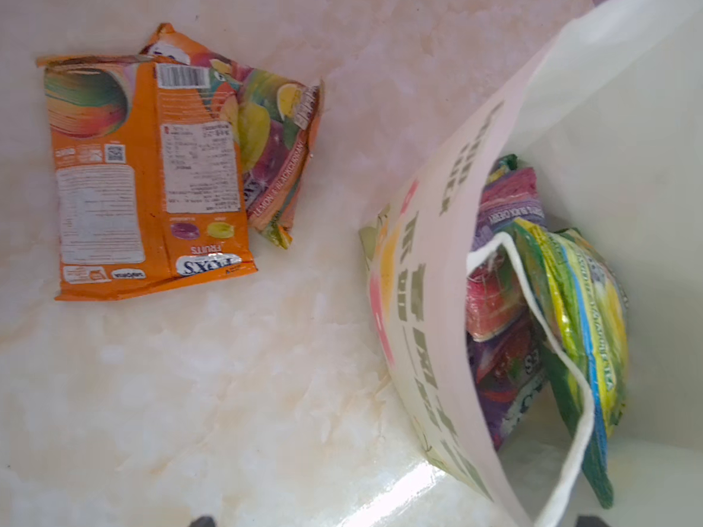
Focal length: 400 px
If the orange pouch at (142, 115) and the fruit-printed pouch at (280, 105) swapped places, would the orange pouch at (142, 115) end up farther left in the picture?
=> No.
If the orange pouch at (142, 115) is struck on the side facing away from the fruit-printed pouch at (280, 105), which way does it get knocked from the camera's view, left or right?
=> Right.
